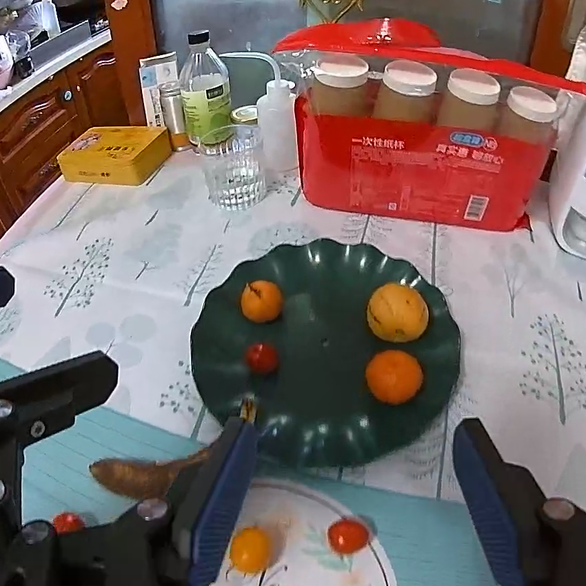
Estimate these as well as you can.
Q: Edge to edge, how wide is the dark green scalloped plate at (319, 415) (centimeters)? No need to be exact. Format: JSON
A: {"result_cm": 24}
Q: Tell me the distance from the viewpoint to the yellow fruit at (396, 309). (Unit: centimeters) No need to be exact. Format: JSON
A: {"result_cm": 36}
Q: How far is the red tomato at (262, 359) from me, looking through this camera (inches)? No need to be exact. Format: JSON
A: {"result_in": 14}
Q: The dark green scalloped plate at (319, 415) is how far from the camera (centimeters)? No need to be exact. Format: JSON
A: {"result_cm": 35}
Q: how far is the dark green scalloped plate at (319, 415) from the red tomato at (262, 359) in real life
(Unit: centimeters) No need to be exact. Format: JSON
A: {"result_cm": 7}
